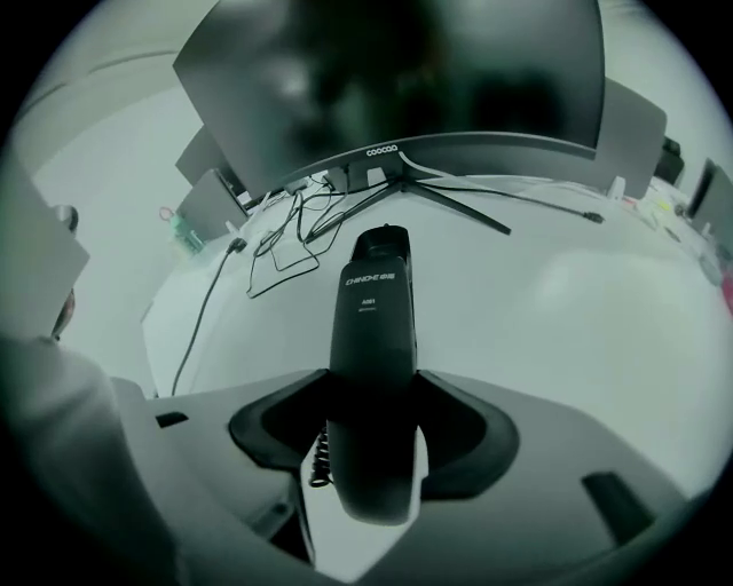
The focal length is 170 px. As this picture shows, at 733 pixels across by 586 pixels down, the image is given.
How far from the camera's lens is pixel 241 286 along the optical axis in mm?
302

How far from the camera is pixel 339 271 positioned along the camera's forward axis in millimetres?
236

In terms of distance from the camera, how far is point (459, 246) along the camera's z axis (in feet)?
0.670

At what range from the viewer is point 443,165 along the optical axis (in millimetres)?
296

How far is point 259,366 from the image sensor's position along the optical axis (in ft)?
0.579

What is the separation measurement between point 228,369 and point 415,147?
39.8cm

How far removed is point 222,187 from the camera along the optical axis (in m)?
0.433

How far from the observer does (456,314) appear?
155 millimetres

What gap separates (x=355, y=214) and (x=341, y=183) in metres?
0.128

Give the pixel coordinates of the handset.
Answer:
[372,332]

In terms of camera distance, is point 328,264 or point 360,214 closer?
point 328,264

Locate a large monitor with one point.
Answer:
(391, 80)

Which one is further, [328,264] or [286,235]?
[286,235]

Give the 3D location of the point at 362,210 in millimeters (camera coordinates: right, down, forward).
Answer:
(-16, -155, 323)

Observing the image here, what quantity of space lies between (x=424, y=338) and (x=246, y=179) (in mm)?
433

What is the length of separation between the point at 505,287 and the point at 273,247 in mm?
422

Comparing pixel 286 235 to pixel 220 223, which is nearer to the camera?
pixel 286 235

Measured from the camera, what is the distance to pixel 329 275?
9.33 inches

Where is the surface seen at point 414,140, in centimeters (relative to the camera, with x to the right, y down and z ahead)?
(5.8, -19.9, 18.6)
